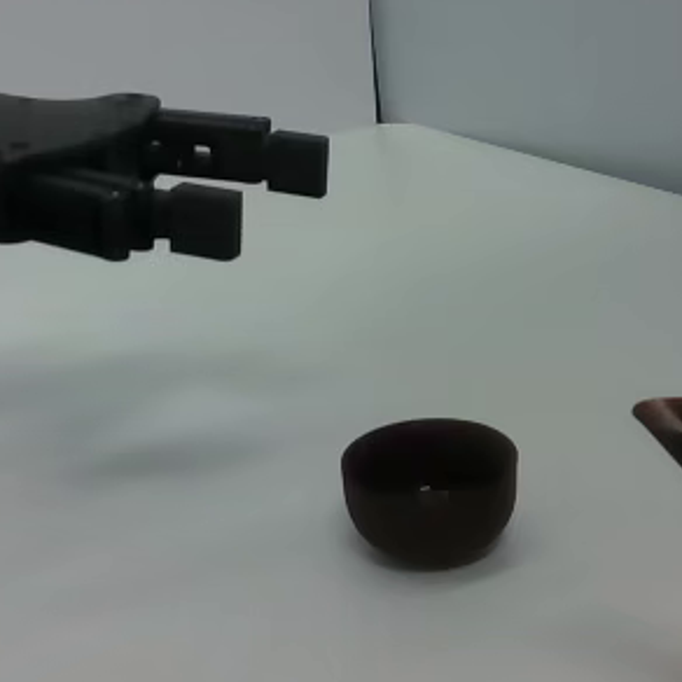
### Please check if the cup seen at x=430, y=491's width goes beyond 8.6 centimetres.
No

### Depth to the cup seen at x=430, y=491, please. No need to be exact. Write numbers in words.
Thirty-nine centimetres

